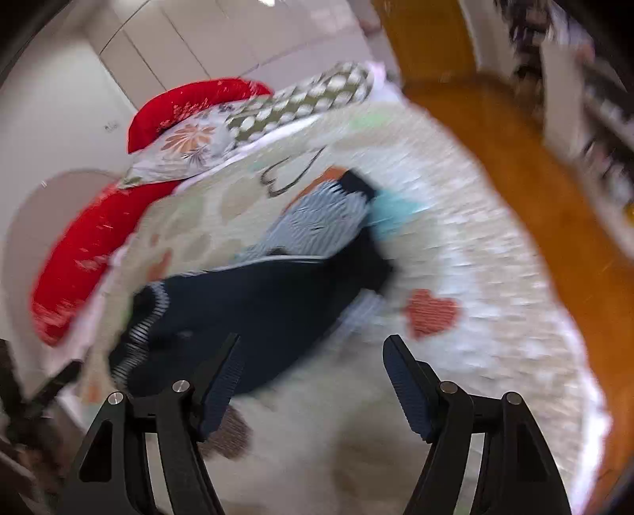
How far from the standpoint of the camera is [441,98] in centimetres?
135.7

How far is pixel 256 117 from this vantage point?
1.755 ft

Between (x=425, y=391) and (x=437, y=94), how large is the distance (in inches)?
88.95

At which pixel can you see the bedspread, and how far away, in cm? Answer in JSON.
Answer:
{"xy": [476, 278], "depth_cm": 16.5}

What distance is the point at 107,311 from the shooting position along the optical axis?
471 millimetres

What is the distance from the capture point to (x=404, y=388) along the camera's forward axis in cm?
8.0

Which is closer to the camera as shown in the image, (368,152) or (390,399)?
(390,399)

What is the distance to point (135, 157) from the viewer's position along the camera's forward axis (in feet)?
2.032

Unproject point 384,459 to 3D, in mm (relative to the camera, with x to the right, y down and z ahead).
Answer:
(49, 127, 124)

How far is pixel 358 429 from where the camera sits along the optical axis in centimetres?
14.4

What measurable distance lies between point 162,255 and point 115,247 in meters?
0.407

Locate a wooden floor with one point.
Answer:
(535, 191)

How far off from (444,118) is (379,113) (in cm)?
131.2

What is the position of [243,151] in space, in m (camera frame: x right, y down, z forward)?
(-0.186, -0.327, 0.581)

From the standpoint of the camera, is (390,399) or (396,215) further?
(396,215)

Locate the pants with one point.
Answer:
(270, 304)

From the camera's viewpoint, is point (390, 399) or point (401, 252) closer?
point (390, 399)

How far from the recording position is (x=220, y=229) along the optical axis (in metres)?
0.384

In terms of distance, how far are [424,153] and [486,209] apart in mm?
109

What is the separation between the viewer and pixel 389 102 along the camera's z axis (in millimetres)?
401
